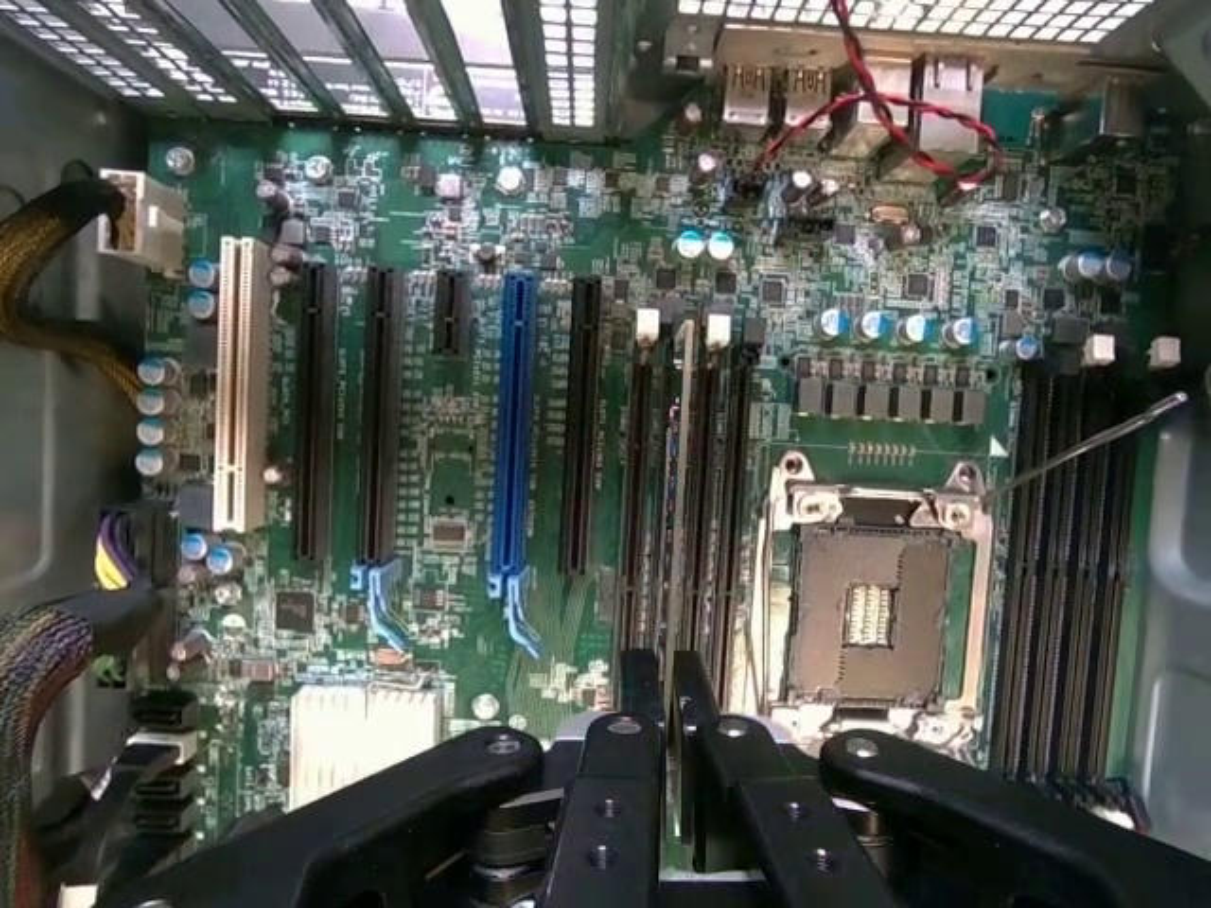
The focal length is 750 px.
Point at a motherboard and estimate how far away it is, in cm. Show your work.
Pixel: (506, 415)
Edge pixels: (147, 482), (1052, 446)
Span in the image = √((1052 − 147)² + (482 − 446)²) = 906 px
True span ≈ 28.5 cm
Distance = focal length × true span / span in the image = 750 × 28.5 / 906 = 23.6 cm
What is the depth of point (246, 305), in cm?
21.4
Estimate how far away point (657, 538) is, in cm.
23.3
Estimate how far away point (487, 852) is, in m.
0.098
